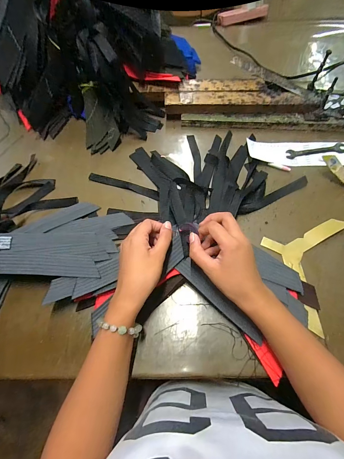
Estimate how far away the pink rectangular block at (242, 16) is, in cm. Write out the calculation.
Edge pixels: (216, 19), (268, 8)
Actual span ~ 15.2 cm
Apparent span = sqrt((268 - 216)**2 + (19 - 8)**2) = 53 px
Focal length ~ 240 px
Distance = focal length * actual span / apparent span = 240 * 15.2 / 53 = 68.8 cm
